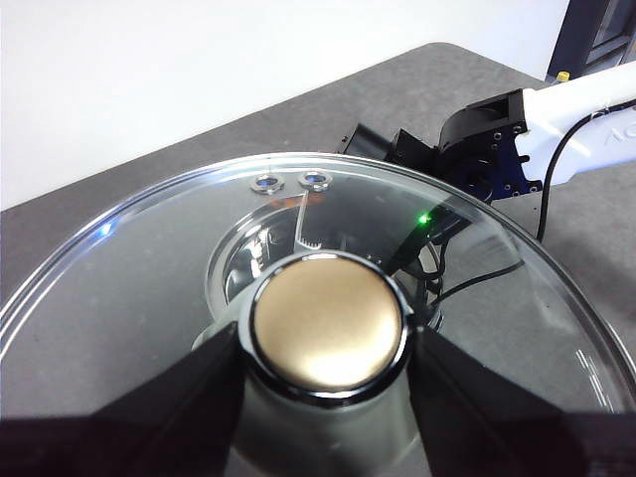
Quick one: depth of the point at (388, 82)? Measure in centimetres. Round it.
Roughly 103 centimetres.
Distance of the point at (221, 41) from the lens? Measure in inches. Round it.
Roughly 31 inches from the viewpoint.
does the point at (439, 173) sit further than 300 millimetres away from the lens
yes
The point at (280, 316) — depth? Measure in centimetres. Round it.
11 centimetres from the camera.
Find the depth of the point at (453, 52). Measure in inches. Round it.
Approximately 45 inches.
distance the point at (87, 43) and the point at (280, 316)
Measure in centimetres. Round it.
It comes to 70 centimetres.
